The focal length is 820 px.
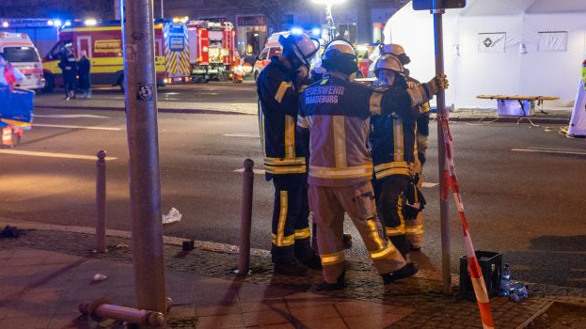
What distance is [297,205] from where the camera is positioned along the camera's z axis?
711 cm

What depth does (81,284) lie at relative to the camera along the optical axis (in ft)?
22.9

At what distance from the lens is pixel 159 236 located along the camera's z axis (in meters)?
5.50

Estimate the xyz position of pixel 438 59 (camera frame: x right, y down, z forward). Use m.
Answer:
(1.07, -0.77, 5.96)

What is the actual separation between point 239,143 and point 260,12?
41340 mm

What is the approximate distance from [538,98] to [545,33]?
2.64 m

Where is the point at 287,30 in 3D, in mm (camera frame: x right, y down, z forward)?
(-49, -1282, 7898)

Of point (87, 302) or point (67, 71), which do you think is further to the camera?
point (67, 71)

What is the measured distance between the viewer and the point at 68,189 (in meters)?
12.3

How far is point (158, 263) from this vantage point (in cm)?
555

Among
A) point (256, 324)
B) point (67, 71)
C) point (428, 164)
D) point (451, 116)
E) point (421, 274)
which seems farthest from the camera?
point (67, 71)

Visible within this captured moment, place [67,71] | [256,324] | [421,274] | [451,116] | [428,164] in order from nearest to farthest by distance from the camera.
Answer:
[256,324] → [421,274] → [428,164] → [451,116] → [67,71]

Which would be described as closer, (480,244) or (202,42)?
(480,244)

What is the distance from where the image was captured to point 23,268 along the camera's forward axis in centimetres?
753

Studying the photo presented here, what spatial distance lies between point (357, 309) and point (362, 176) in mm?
1012

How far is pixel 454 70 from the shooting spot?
885 inches

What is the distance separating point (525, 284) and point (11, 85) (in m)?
15.0

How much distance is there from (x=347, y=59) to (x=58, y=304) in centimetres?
284

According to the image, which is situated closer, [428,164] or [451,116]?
[428,164]

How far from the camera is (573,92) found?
68.2 ft

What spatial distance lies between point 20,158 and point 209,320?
10.7 m

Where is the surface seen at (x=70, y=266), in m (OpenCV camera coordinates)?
(-1.92, 0.88, 7.55)

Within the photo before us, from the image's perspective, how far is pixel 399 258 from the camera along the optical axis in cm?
644
